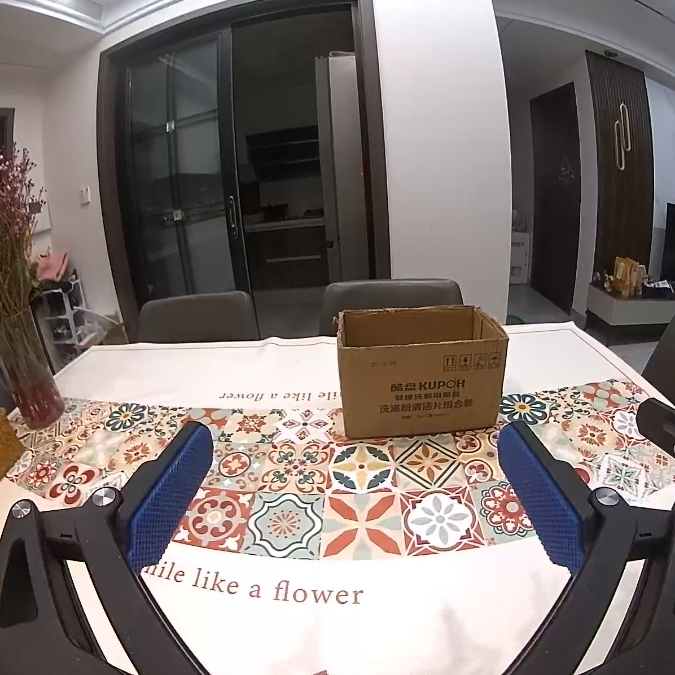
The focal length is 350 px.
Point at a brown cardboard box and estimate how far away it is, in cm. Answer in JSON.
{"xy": [416, 370], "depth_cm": 44.3}
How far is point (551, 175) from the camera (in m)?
2.76
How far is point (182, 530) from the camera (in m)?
0.33
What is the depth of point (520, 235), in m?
3.36
